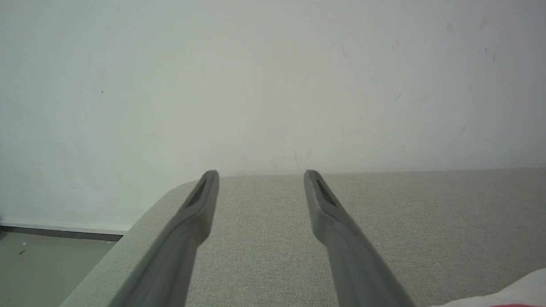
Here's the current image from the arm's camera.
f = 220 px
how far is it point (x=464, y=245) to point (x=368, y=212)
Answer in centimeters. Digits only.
10.3

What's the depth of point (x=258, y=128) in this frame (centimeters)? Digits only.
57.2

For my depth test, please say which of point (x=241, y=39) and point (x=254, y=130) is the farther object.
point (x=254, y=130)

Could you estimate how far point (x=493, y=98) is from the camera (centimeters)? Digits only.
46.8

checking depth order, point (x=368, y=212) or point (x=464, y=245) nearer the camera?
point (x=464, y=245)

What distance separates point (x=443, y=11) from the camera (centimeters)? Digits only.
40.9

